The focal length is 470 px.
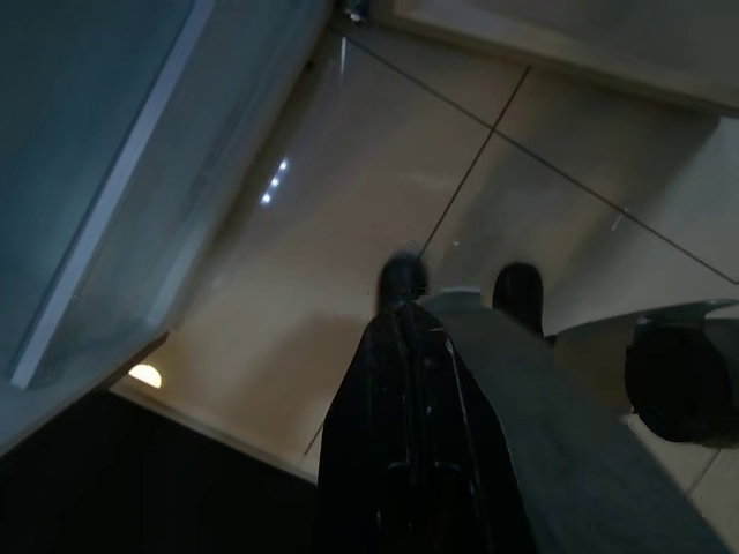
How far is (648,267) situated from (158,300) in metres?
0.665

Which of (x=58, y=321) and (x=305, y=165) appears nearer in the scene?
(x=58, y=321)

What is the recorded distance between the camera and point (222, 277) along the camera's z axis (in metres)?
0.647

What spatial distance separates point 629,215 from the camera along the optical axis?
66.3 cm

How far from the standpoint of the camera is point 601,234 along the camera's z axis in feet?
2.181

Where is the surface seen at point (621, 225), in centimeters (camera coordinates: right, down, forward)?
(35.4, -7.1, 66.4)

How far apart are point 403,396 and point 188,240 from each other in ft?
1.699

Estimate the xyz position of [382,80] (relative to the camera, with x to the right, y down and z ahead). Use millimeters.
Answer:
(13, -257, 613)

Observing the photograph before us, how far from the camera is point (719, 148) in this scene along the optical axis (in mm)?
654

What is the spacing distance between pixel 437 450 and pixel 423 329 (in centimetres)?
2.6

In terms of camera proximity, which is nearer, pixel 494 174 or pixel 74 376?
pixel 74 376

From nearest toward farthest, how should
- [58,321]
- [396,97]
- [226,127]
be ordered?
[58,321]
[226,127]
[396,97]

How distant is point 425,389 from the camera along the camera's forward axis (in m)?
0.075

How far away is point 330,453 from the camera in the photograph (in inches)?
2.72

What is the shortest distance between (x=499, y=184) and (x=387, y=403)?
62.0 cm

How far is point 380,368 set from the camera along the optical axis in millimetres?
80

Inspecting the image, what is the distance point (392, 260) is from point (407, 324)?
1.883 feet

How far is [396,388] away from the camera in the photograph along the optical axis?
0.076m

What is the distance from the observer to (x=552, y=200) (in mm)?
655

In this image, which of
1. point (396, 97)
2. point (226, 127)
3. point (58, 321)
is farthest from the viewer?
point (396, 97)

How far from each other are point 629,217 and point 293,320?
50.1cm

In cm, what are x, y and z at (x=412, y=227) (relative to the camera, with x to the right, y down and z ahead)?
(5.5, -6.7, 65.5)
